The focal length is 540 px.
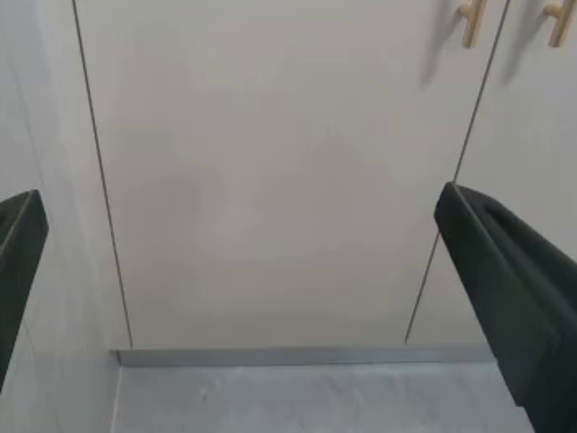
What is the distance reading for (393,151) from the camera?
2.026 feet

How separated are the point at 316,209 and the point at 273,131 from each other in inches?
4.77

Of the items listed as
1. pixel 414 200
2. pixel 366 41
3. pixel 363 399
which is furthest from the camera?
pixel 363 399

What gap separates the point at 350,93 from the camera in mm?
567

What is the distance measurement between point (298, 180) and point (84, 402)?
0.362 m

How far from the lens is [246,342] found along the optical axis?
780mm

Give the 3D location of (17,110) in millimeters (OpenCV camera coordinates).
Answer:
(-214, -84, 393)

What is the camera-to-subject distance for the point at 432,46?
0.552 meters

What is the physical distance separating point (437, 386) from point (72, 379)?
1.843 feet

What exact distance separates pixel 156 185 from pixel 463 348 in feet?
1.870

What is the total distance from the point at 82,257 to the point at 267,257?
23.1 cm

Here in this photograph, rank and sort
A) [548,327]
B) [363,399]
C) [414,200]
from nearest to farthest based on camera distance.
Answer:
1. [548,327]
2. [414,200]
3. [363,399]

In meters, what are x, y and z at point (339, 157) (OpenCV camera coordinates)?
(0.053, -0.066, 0.612)

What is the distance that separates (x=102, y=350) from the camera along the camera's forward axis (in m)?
0.710

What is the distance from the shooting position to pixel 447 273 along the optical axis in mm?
753

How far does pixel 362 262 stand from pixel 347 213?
0.087 metres

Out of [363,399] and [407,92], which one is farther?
[363,399]

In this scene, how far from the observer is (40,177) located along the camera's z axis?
1.480ft

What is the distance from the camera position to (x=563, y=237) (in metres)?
0.746

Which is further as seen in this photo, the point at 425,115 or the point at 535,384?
the point at 425,115

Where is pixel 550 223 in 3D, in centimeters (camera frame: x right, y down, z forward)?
(32.4, 0.9, 72.5)

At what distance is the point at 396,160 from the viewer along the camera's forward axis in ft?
2.053

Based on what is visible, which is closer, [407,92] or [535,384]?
[535,384]
